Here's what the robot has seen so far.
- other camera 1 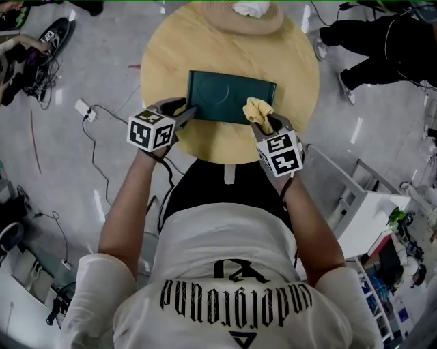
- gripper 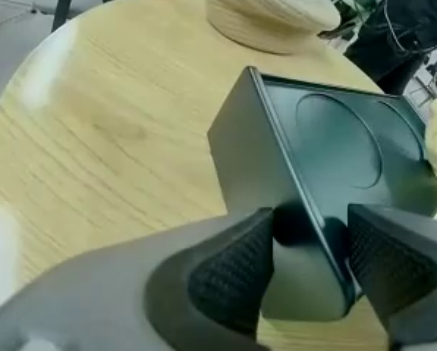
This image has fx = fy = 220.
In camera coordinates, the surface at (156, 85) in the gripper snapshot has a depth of 19.4 centimeters.
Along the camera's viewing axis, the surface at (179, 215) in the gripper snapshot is 15.8 centimeters out.
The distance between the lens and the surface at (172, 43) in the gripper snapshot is 22.4 centimeters.
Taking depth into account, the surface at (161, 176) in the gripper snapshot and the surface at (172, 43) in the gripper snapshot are 15.3 centimeters apart.
